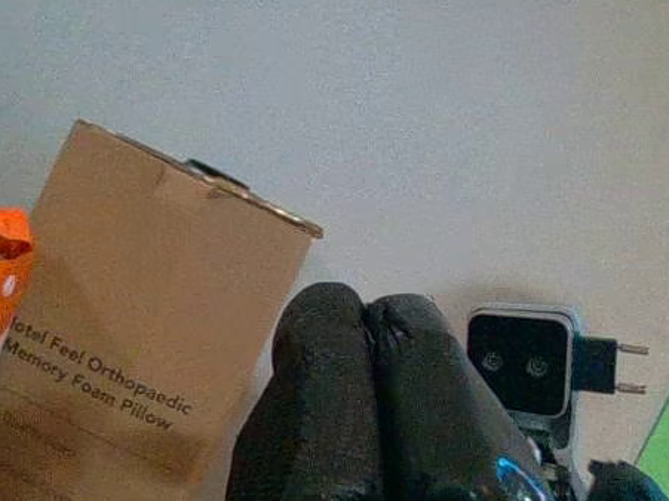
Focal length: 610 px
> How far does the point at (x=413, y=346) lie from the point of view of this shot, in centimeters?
Roughly 7.7 cm.
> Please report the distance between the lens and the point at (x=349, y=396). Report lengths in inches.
Roughly 2.7 in.
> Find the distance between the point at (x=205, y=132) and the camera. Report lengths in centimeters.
Roughly 56.8 cm.
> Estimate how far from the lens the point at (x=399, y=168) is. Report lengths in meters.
Roughly 0.591 m.
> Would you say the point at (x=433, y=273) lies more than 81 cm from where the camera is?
Nope.
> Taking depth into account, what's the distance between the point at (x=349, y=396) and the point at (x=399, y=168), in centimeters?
Roughly 53.6 cm.
